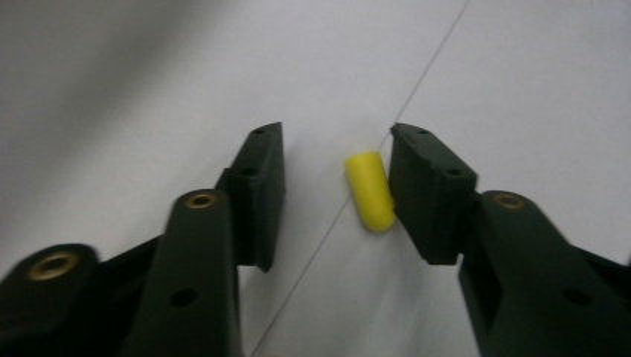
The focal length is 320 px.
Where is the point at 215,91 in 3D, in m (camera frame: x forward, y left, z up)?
(0.119, 0.037, 0.032)

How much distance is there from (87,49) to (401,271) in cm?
14.1

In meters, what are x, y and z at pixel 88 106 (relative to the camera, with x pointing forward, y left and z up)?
(0.116, 0.082, 0.026)

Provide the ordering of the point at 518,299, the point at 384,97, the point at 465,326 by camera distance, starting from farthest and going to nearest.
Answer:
the point at 384,97 > the point at 465,326 > the point at 518,299

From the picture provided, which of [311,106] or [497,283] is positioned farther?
[311,106]

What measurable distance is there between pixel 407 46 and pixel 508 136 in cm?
5.1

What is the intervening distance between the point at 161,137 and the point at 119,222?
0.03m

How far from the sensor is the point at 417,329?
100 millimetres

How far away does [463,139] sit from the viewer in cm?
11.8

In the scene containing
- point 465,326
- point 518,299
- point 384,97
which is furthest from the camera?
point 384,97

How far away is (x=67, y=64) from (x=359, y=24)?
0.11 m

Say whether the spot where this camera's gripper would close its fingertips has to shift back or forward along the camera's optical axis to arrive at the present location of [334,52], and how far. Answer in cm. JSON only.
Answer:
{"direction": "forward", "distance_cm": 1.8}

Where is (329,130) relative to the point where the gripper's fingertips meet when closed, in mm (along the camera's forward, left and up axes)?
(9, 0, 13)

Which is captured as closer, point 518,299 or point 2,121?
point 518,299

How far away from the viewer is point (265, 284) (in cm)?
10.2

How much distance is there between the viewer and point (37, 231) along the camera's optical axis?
10.4 cm

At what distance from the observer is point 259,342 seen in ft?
0.32

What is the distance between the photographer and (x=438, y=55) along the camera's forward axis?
12.7cm

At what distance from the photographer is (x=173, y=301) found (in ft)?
0.16

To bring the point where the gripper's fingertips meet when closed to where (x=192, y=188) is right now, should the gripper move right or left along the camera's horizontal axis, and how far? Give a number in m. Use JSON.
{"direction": "left", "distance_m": 0.046}

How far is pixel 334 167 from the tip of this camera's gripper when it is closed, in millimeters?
6

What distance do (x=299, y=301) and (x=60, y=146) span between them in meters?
0.10

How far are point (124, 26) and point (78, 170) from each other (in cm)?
6.0

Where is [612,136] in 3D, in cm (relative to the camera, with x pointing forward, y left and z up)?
(12.0, -11.1, 1.6)

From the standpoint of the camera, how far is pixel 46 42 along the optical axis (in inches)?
4.83

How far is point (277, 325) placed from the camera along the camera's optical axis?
99 millimetres
